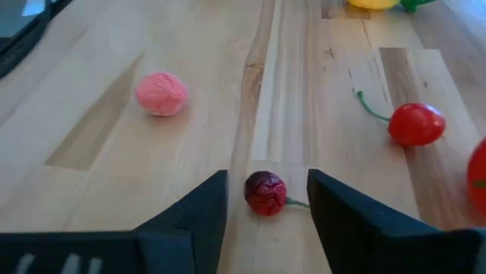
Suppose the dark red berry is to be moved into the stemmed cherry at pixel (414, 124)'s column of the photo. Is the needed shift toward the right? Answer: Yes
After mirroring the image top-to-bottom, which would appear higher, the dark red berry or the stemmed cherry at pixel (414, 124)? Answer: The dark red berry
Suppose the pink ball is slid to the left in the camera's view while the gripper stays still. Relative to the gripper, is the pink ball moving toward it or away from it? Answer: Away from it
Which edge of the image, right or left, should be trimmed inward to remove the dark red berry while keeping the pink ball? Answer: Right
